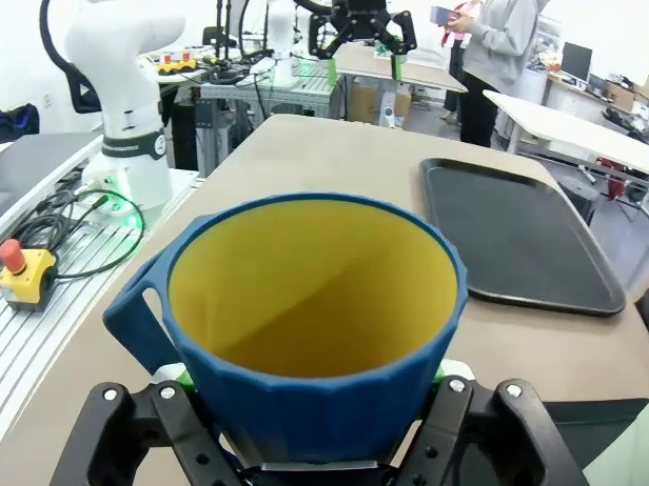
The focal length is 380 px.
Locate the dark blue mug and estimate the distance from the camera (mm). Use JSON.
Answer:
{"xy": [314, 336], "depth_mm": 148}

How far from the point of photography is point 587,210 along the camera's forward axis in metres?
1.86

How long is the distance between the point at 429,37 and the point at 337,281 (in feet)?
13.83

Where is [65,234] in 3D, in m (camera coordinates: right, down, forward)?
(-0.449, -0.018, 0.553)

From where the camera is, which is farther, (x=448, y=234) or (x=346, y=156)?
(x=346, y=156)

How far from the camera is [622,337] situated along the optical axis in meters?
0.32

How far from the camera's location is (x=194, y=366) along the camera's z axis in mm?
76

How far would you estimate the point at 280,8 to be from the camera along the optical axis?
1445 mm

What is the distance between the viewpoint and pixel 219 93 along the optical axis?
1634 mm

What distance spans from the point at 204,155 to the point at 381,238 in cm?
197.2

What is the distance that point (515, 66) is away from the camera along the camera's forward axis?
143.7cm

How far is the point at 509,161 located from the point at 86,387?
78.6 centimetres

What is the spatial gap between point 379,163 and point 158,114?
40.3cm

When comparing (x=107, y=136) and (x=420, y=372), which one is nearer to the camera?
(x=420, y=372)

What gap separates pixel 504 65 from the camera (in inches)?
56.63

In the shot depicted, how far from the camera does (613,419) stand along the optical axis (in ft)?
0.77

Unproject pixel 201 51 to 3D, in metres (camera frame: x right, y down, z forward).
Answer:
(-0.763, -1.202, 2.077)

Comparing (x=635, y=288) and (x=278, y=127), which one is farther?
(x=635, y=288)
